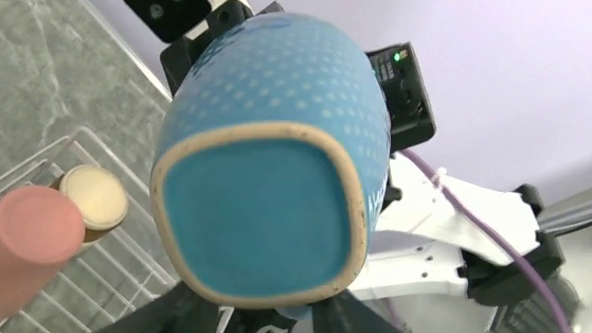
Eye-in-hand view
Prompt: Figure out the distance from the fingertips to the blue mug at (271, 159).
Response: 7.2 centimeters

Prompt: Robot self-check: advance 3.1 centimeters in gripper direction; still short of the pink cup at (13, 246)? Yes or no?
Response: yes

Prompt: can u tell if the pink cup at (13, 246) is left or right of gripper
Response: left

